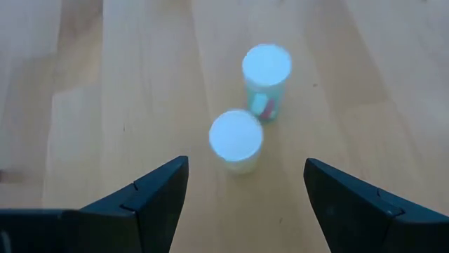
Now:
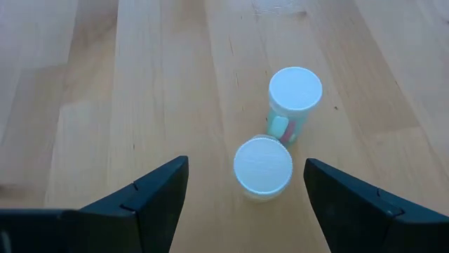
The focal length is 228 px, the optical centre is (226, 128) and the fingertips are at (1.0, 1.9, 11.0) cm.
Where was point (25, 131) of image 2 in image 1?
[21, 120]
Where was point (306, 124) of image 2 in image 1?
[284, 100]
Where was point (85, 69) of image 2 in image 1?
[74, 57]
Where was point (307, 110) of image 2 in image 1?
[279, 84]
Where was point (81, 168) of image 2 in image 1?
[76, 153]
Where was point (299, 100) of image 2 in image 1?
[271, 75]
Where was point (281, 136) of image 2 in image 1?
[261, 113]
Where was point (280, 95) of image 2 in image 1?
[253, 71]
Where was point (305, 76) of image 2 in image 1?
[275, 53]
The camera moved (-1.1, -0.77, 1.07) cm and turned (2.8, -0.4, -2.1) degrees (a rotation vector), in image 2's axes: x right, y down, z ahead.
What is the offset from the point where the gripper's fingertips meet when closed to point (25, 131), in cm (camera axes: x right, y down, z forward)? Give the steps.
Match in image 1: (21, 120)
Lens distortion: small
Without the rotation = (21, 120) rotated by (-2.8, 0.4, 2.1) degrees = (24, 124)
Parallax in y = 124 - 131 = -7 px, too small to triangulate
Depth ≈ 19.6 cm
Right of the camera ≈ -17.5 cm
Down from the camera ≈ 0.3 cm
Offset = (right, down, depth) - fingertips = (-17.5, 0.3, 19.6) - (1.0, 1.9, 11.0) = (-18.5, -1.6, 8.6) cm
If I closed now, would that point be between the fingertips? no
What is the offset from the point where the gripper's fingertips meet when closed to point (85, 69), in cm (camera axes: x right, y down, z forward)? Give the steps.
Match in image 1: (74, 57)
Lens distortion: small
Without the rotation = (74, 57) rotated by (-2.8, 0.4, 2.1) degrees = (81, 64)
Parallax in y = 64 - 69 = -5 px, too small to triangulate
Depth ≈ 21.6 cm
Right of the camera ≈ -13.6 cm
Down from the camera ≈ -5.7 cm
Offset = (right, down, depth) - fingertips = (-13.6, -5.7, 21.6) - (1.0, 1.9, 11.0) = (-14.6, -7.6, 10.6) cm
If I closed now, would that point be between the fingertips? no
